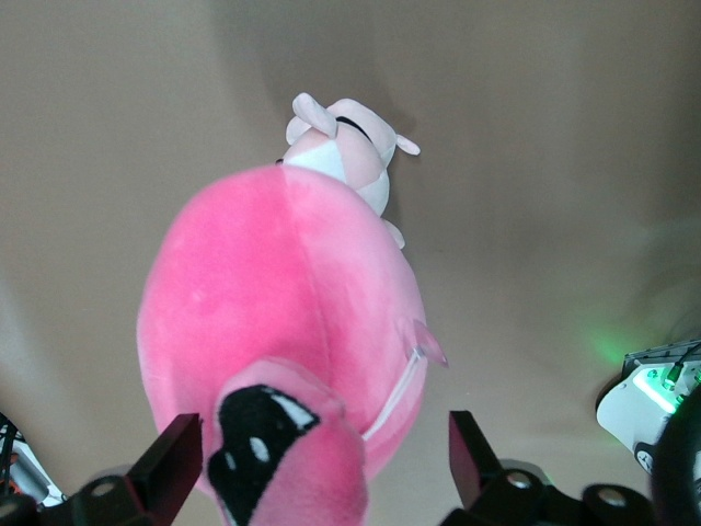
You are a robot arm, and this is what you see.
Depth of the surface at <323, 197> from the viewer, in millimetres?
192
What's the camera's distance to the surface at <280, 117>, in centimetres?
47.9
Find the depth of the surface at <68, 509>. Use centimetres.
10.1
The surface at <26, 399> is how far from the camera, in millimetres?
614
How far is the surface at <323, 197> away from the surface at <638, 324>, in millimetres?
710
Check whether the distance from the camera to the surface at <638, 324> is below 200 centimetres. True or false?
true
